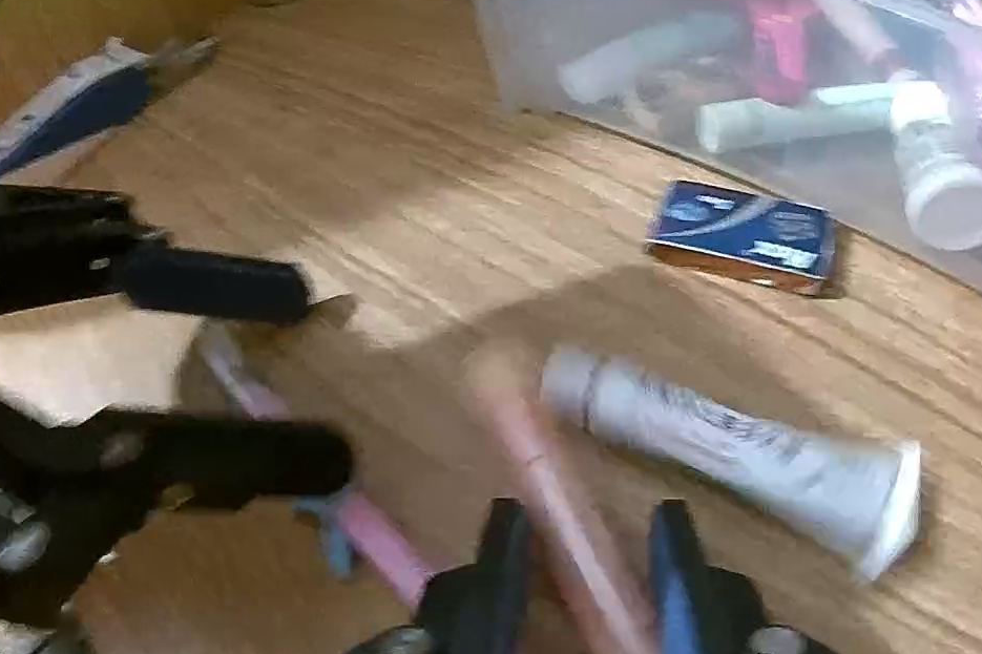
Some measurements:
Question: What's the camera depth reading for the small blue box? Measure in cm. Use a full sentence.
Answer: Measured from the camera, the small blue box is 17.1 centimetres away.

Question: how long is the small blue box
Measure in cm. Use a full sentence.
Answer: The overall length of the small blue box works out to 4.9 centimetres.

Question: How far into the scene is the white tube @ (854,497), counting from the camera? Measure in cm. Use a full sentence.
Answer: In camera coordinates, the white tube @ (854,497) has a depth of 11.8 centimetres.

